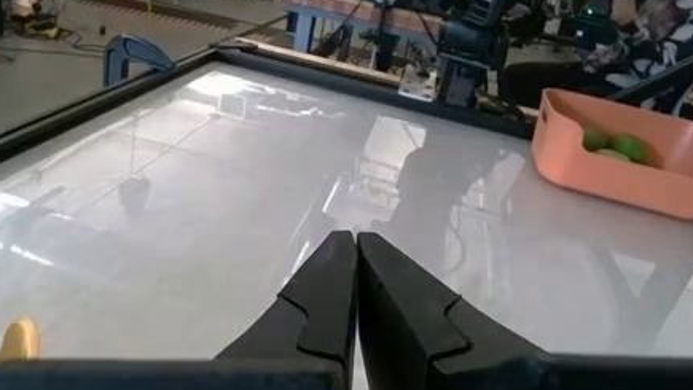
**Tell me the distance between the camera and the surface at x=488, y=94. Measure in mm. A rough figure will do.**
754 millimetres

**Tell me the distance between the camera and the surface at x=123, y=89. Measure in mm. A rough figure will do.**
550 millimetres

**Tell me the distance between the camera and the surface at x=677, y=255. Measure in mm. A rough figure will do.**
501 millimetres

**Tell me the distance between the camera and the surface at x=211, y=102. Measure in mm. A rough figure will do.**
604 millimetres

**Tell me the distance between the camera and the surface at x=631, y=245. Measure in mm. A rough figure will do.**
498 millimetres

